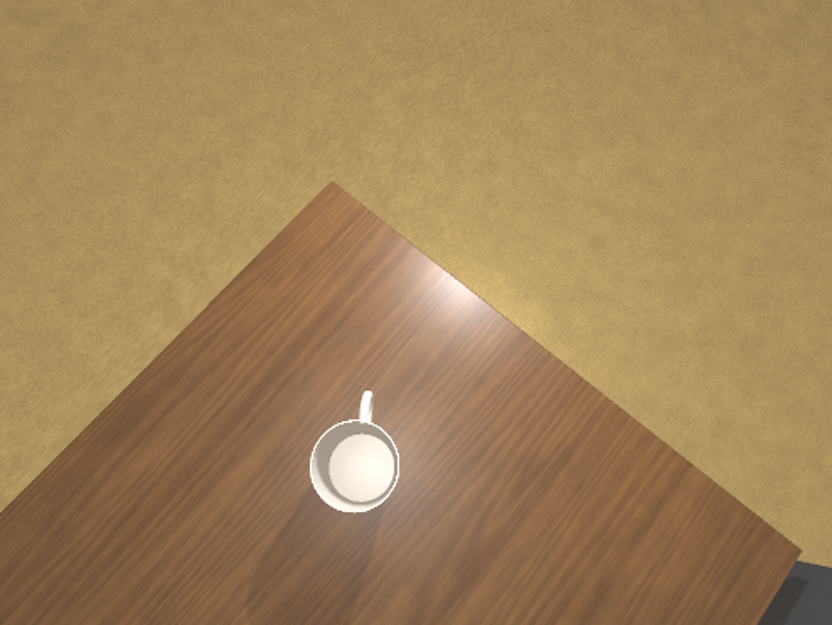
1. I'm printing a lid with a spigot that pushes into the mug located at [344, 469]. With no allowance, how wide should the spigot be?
0.089 metres
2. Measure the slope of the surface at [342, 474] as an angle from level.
0°
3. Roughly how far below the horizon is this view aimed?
73°
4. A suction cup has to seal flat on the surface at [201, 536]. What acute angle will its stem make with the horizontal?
90°
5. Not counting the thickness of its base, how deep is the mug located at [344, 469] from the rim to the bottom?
0.107 metres
